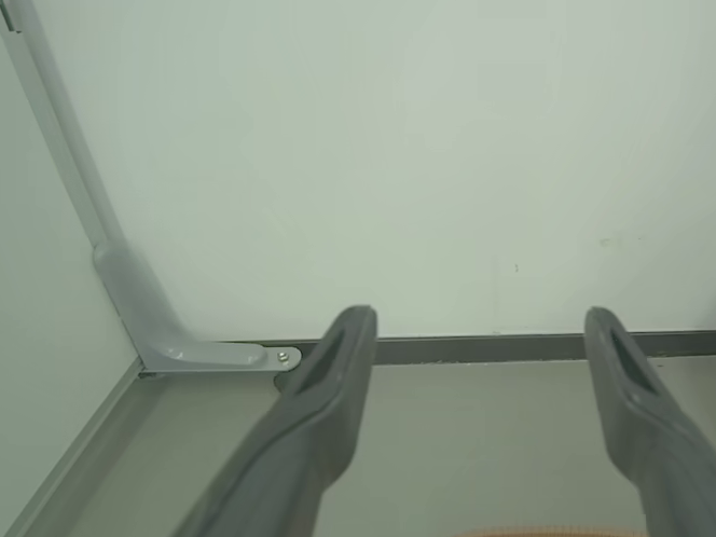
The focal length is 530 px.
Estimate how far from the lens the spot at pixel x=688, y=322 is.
The spot at pixel x=688, y=322 is at a depth of 0.692 m.

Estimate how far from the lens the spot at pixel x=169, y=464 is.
The spot at pixel x=169, y=464 is at a depth of 0.713 m.

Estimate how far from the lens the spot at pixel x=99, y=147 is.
The spot at pixel x=99, y=147 is at a depth of 0.685 m.

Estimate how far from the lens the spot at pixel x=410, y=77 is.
The spot at pixel x=410, y=77 is at a depth of 0.578 m.

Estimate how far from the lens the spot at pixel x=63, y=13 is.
The spot at pixel x=63, y=13 is at a depth of 0.607 m.

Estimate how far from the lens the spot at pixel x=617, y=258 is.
The spot at pixel x=617, y=258 is at a depth of 0.653 m.

